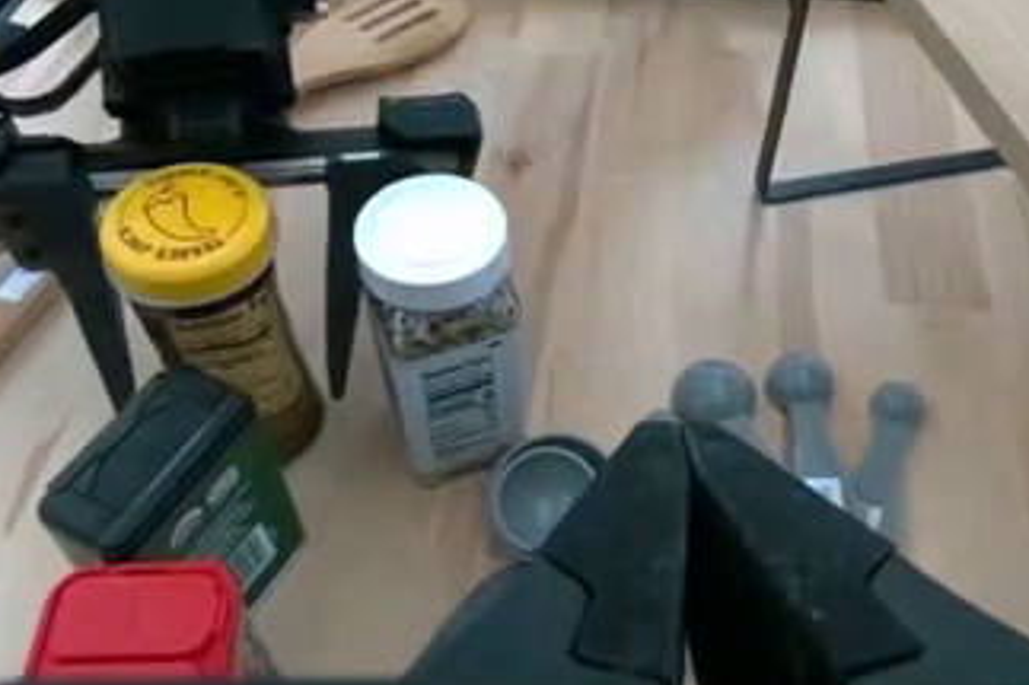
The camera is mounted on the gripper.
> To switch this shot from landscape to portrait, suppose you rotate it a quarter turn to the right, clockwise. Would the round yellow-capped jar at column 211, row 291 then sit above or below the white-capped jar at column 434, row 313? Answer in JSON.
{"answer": "above"}
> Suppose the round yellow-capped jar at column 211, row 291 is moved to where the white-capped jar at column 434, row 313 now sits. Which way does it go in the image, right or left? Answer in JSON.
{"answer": "right"}
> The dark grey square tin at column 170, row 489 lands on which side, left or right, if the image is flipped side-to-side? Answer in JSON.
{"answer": "right"}
